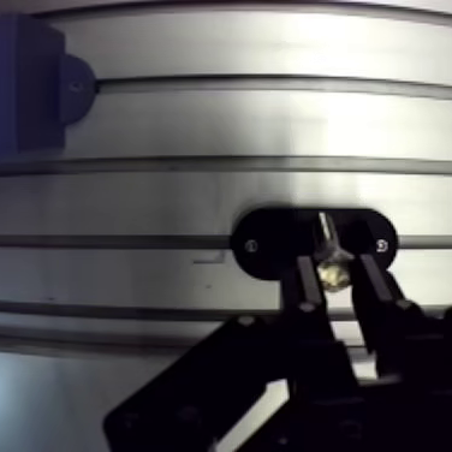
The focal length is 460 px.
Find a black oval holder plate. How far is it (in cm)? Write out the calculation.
Location: (274, 230)
Edges: (230, 243), (397, 243)
Apparent size = 397 − 230 = 167 px
Actual size ≈ 10.4 cm
Distance = focal length × actual size ÷ apparent size = 460 × 10.4 ÷ 167 = 28.6 cm
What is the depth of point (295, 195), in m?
0.285
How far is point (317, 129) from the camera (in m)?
0.275
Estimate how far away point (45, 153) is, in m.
0.277
